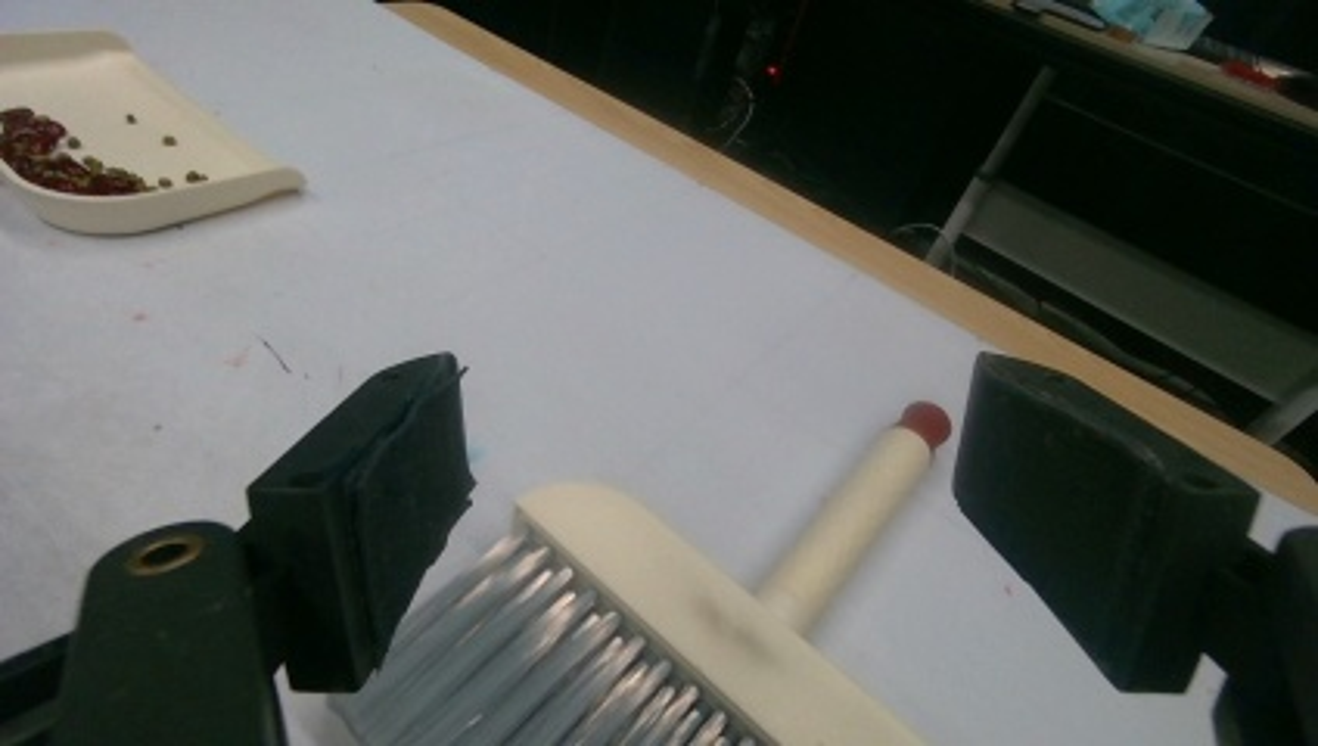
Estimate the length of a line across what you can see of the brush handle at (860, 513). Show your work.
True size ≈ 2.0 cm
Edges: (833, 494), (881, 529)
Apparent size = √((881 - 833)² + (529 - 494)²) = 59 px
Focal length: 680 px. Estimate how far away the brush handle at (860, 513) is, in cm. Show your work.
Distance from the camera = focal length · true size / apparent size = 680 · 2.0 / 59 = 23.1 cm
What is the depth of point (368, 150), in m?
0.384
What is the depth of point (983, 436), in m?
0.092
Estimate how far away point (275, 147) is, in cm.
36.3
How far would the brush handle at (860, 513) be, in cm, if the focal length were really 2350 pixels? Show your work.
Distance from the camera = focal length · true size / apparent size = 2350 · 2.0 / 59 = 79.7 cm
